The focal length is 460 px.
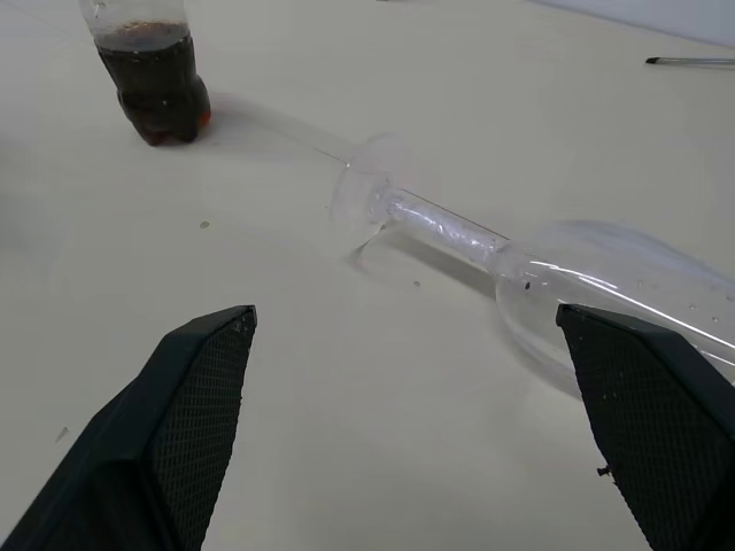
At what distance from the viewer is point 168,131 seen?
32.4cm

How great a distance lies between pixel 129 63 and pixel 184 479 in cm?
30.5

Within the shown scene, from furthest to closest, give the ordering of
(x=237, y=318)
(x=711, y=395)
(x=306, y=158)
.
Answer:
(x=306, y=158)
(x=237, y=318)
(x=711, y=395)

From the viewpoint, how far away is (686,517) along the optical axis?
0.209 ft

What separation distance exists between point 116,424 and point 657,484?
0.262ft

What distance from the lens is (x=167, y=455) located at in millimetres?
60

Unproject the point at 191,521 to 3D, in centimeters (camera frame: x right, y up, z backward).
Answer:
(-2.6, -3.7, -6.7)

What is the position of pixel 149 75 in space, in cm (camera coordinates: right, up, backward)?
(-14.4, 13.1, -29.4)

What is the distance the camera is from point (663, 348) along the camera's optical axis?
7.2 centimetres

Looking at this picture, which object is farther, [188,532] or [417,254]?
[417,254]

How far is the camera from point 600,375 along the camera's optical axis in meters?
0.087

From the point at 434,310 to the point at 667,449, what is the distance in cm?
16.7

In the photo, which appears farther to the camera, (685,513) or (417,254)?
(417,254)

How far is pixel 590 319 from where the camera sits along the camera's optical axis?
0.297 ft

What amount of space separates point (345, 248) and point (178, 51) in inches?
7.00

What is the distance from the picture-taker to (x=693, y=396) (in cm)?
6.3

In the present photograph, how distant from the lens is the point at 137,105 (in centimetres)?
30.7

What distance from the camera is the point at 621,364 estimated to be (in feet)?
0.261

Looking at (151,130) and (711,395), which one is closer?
(711,395)

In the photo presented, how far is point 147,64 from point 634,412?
32.6 centimetres

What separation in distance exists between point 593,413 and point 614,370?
12 millimetres

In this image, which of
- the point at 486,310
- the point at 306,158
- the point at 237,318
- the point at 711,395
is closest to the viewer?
the point at 711,395

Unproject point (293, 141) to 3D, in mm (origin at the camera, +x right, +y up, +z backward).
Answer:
(-55, 98, -332)
